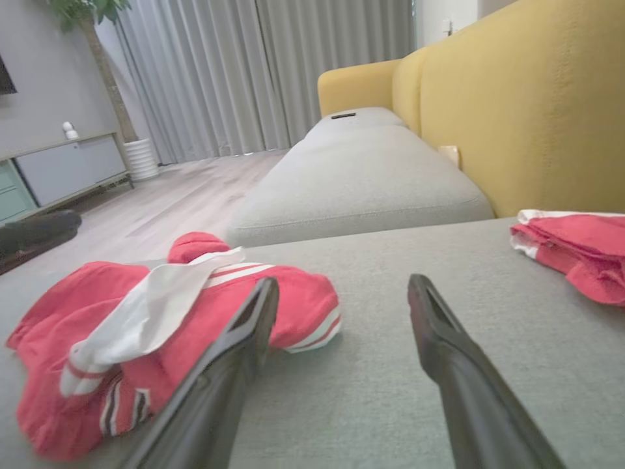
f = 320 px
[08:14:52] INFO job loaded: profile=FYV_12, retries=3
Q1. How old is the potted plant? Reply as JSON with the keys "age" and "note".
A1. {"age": null, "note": "The plant's age can't be told from a photo."}

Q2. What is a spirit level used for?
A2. It is used to check whether a surface is perfectly horizontal or vertical.

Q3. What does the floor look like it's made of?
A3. It looks like pale wood or wood-look planks.

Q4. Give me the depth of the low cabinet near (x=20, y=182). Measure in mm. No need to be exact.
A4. 2078

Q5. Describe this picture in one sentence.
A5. A two-fingered gripper is held over a grey-seated sofa with a yellow back, with red and white clothes lying on it and a plant, a low cabinet and grey curtains in the background.

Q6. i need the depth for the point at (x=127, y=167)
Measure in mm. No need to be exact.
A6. 3044

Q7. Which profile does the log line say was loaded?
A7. FYV_12

